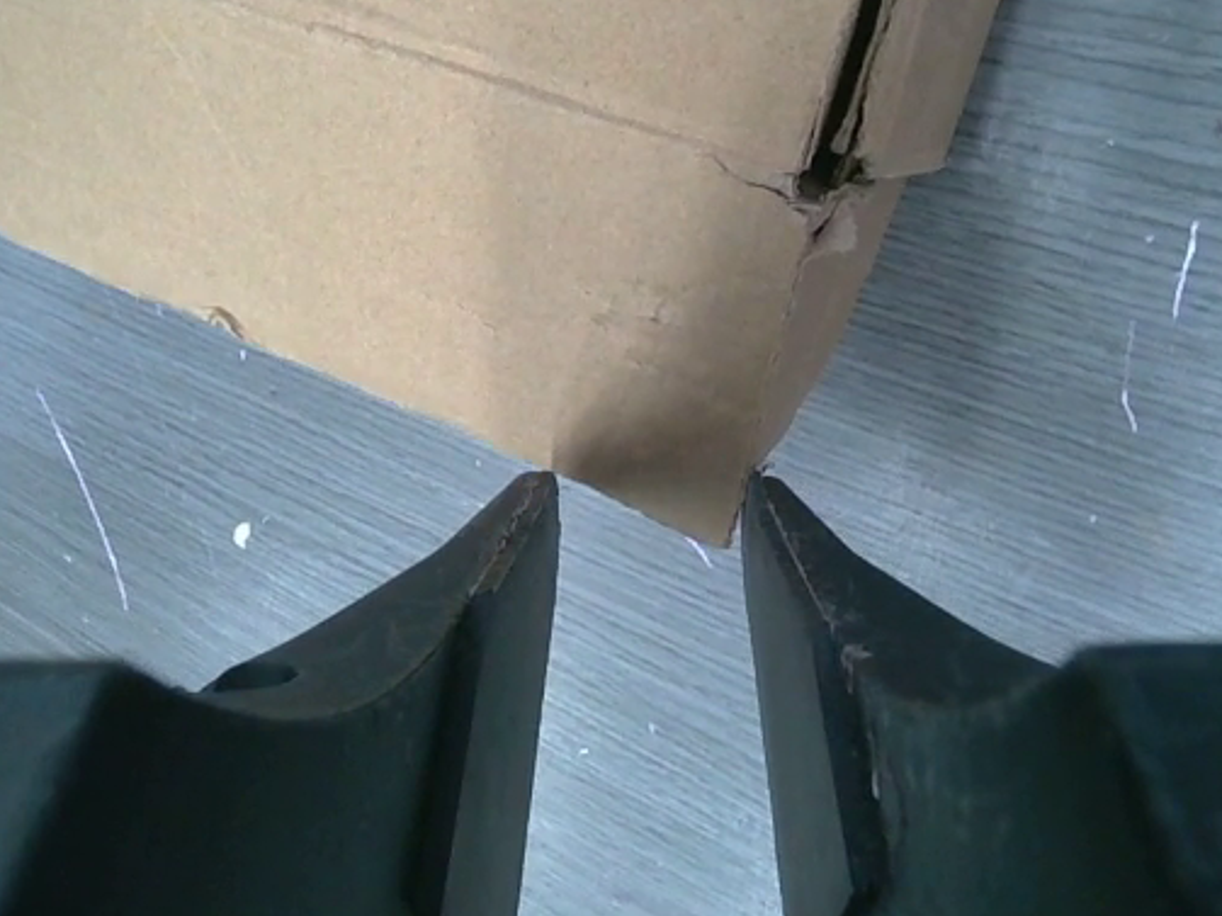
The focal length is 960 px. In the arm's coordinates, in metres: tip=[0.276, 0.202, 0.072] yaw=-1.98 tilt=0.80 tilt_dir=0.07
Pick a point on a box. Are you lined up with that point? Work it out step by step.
Box: pixel (525, 100)
Spot straight below the gripper: (641, 487)
Gap right in the picture ~ -0.011 m
Gap up in the picture ~ 0.057 m
Picture right, in the arm's axes = (cos(yaw), sin(yaw)) = (cos(-1.98), sin(-1.98)) = (-0.398, -0.917)
Picture up, in the arm's axes = (-sin(yaw), cos(yaw)) = (0.917, -0.398)
Move = gap right * picture right + gap up * picture up = -0.011 * (-0.398, -0.917) + 0.057 * (0.917, -0.398) = (0.057, -0.013) m
Target = tip + move = (0.276, 0.202) + (0.057, -0.013) = (0.333, 0.189) m
Length of the move = sqrt(0.057**2 + (-0.013)**2) = 0.058 m
Lined up (within 0.02 m)? 0.058 >= 0.02, so no
